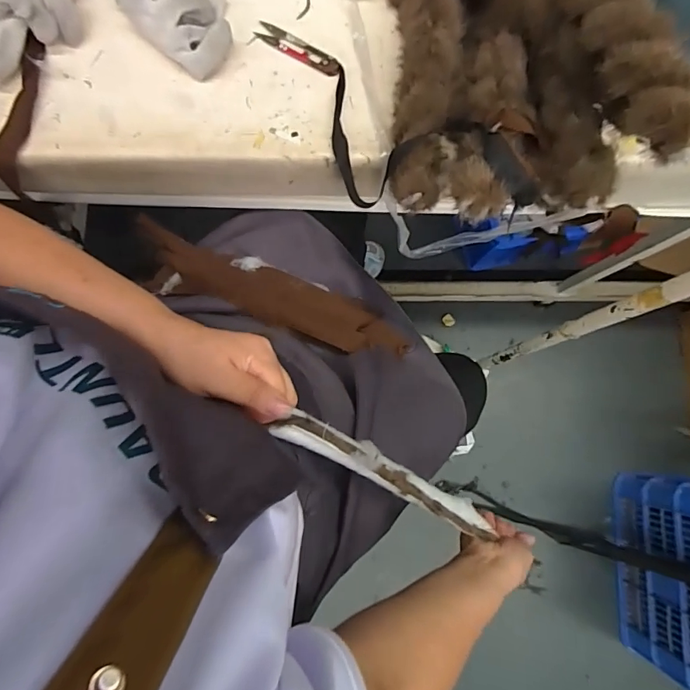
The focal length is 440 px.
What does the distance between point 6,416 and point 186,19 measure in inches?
17.46

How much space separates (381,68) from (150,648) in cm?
52.5

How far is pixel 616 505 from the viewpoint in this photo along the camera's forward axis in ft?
3.844

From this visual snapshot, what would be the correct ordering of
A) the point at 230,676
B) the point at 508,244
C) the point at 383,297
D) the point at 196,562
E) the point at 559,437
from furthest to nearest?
the point at 559,437 > the point at 508,244 > the point at 383,297 > the point at 196,562 > the point at 230,676

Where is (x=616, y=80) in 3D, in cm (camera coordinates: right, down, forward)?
(21.1, -20.7, 36.1)

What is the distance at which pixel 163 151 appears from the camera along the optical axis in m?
0.440

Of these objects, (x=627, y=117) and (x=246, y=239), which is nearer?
(x=627, y=117)

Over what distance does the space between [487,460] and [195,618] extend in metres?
1.128

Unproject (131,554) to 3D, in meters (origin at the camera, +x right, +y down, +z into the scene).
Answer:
(-0.089, 0.086, 0.179)

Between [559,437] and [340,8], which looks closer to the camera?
[340,8]

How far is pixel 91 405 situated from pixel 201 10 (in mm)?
435

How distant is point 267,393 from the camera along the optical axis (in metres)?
0.318

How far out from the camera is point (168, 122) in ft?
1.462

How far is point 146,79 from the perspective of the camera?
45.8cm

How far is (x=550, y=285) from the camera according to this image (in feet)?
3.705

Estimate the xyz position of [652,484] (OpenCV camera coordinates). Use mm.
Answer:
(706, 321, 1079)

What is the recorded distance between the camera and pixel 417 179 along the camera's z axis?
41.1 cm

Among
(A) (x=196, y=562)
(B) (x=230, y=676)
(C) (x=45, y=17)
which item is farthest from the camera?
(C) (x=45, y=17)

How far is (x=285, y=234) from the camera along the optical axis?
54.1 cm

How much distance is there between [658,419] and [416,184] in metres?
1.128

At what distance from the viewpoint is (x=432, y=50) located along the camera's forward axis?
0.419 metres

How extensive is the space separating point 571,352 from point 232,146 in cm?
110.7
